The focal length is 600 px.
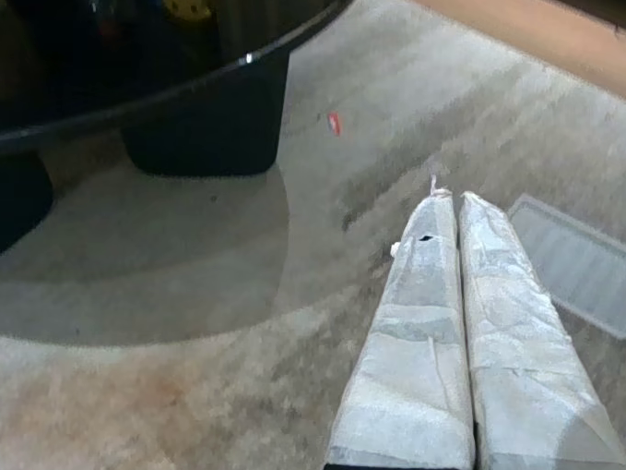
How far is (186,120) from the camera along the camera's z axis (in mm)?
970

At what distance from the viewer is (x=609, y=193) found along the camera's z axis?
1.034m

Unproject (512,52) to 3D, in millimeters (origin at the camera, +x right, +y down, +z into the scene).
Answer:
(473, -432, 1358)

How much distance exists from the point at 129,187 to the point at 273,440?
52.1 cm

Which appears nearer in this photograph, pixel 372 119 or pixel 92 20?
pixel 92 20

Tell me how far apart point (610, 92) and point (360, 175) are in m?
0.651

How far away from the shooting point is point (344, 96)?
1.232 meters

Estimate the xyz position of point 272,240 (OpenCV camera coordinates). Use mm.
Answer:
(-60, 10, 971)

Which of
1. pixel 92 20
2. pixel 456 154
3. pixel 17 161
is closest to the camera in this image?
pixel 92 20

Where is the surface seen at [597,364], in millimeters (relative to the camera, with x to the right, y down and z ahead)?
(408, 186, 799)

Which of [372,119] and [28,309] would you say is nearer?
[28,309]

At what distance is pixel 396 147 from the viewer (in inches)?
44.24

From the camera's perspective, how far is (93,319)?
34.63 inches

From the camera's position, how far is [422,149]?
1119 millimetres

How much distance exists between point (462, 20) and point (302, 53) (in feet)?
1.445

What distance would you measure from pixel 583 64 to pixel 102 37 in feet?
3.778

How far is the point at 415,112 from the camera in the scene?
1.195m

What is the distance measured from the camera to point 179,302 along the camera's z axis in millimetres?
894

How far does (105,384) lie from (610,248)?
2.609 ft

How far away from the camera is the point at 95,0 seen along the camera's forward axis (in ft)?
2.005

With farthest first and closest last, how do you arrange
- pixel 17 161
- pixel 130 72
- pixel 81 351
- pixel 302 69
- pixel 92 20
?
pixel 302 69 > pixel 17 161 > pixel 81 351 > pixel 92 20 > pixel 130 72

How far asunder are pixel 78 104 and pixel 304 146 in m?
0.655
